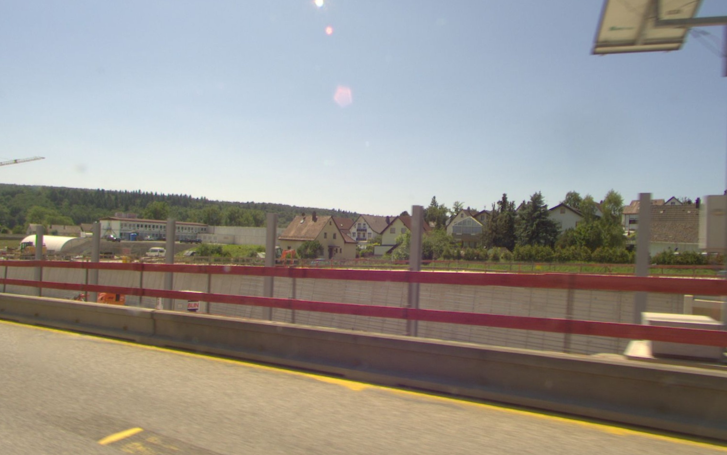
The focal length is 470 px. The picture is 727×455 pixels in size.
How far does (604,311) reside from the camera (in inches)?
1113

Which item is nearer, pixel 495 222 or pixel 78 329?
pixel 78 329

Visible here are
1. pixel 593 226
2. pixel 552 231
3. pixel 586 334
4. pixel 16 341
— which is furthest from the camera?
pixel 552 231

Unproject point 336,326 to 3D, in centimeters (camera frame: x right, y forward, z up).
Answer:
(-220, 3848, -782)

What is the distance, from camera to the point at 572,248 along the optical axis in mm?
50781

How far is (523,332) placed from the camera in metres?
30.5

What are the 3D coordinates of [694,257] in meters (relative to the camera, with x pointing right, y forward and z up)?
(31.89, 44.77, -2.78)

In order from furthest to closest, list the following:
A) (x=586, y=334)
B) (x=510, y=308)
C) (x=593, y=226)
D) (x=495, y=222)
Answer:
(x=495, y=222), (x=593, y=226), (x=510, y=308), (x=586, y=334)

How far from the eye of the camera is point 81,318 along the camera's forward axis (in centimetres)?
854

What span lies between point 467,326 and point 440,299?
2.77m

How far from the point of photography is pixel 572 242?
201 feet

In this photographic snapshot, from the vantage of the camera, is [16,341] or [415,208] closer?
[16,341]

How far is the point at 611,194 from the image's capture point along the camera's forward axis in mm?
65981

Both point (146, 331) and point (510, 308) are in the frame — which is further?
point (510, 308)

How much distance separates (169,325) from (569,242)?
62.0 m

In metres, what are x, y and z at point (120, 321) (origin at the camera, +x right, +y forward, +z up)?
(-4.04, 7.92, -1.50)

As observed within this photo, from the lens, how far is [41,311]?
9.42 meters

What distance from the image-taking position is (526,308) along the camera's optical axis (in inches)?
1212

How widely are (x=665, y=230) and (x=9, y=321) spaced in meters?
64.0

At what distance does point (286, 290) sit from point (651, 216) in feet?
118

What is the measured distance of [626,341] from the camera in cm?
2726

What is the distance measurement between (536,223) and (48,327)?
6851cm

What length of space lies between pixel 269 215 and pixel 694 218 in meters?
61.7
